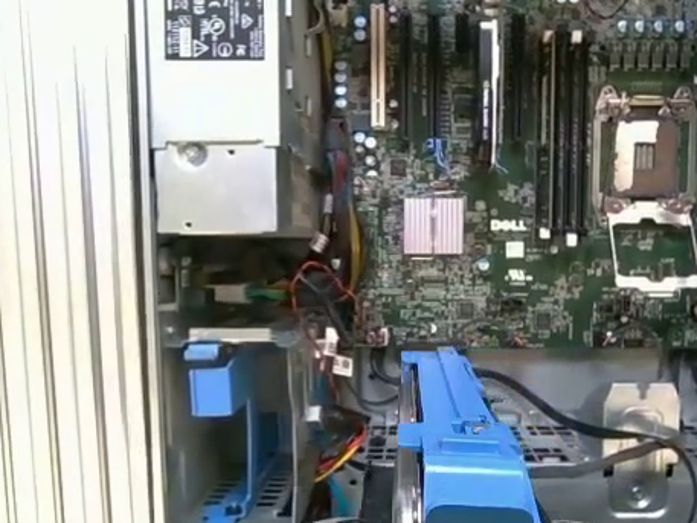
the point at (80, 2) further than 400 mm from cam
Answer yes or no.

Yes.

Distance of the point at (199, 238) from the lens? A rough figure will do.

Roughly 356 mm.

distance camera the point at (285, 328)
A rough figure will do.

Roughly 343 mm.

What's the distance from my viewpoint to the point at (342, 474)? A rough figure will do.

Roughly 378 mm.

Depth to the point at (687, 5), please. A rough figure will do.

Roughly 428 mm.

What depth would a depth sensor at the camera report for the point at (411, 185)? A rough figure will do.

Roughly 451 mm.

